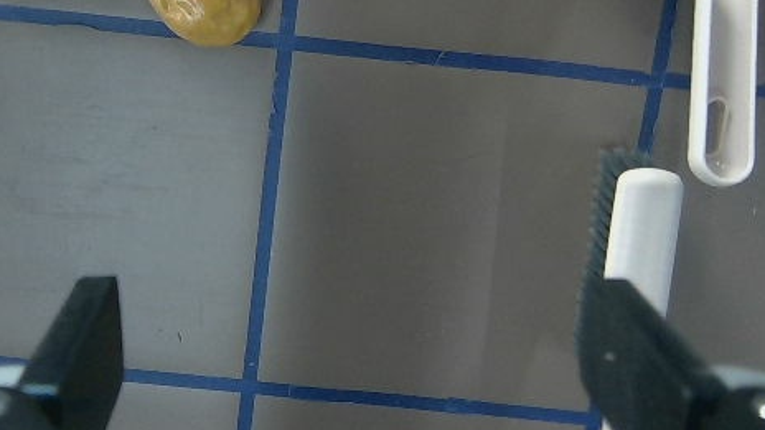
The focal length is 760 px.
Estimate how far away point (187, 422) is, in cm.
50.6
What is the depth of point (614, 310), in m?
0.126
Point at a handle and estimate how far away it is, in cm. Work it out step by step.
Pixel: (721, 147)
Opposite edges: (693, 68), (754, 70)
Apparent size = √((754 - 693)² + (70 - 68)²) = 61 px
True size ≈ 3.1 cm
Depth = focal length · true size / apparent size = 760 · 3.1 / 61 = 38.6 cm
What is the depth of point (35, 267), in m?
0.500
